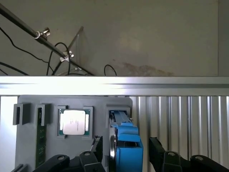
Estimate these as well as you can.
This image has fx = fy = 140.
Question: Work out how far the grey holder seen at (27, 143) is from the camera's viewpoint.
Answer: Approximately 24.6 cm.

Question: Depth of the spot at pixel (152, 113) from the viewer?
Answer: Roughly 26.9 cm.

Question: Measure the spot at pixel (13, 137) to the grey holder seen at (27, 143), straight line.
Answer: That's roughly 3.3 cm.

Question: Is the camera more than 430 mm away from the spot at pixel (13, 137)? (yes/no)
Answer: No

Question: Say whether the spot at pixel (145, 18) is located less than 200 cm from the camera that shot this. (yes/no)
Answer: Yes

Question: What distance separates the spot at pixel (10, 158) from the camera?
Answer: Roughly 25.4 cm.

